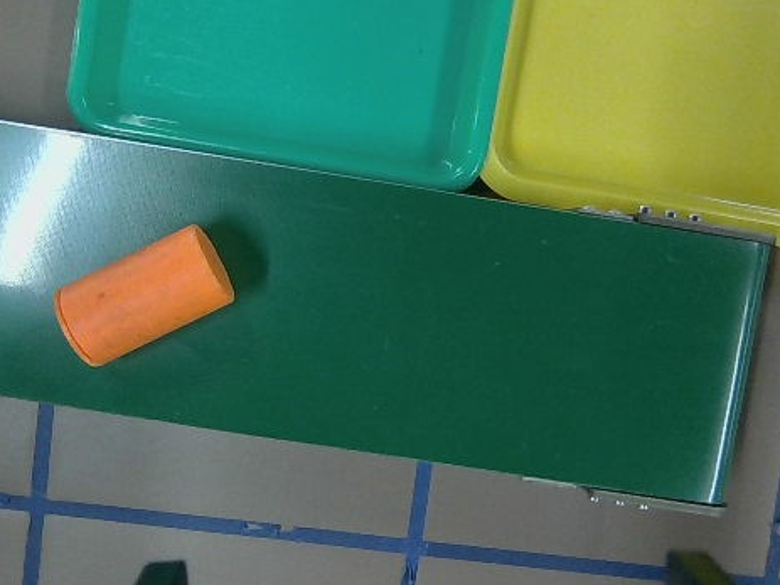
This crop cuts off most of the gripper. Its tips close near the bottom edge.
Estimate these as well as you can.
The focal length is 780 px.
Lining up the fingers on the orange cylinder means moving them 11.4 cm to the left and 3.4 cm up.
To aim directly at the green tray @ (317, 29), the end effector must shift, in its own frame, up.
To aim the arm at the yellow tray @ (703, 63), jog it 20.0 cm to the right and 16.3 cm up.
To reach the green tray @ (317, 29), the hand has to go left.
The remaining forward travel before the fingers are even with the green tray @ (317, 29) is 34.6 cm.
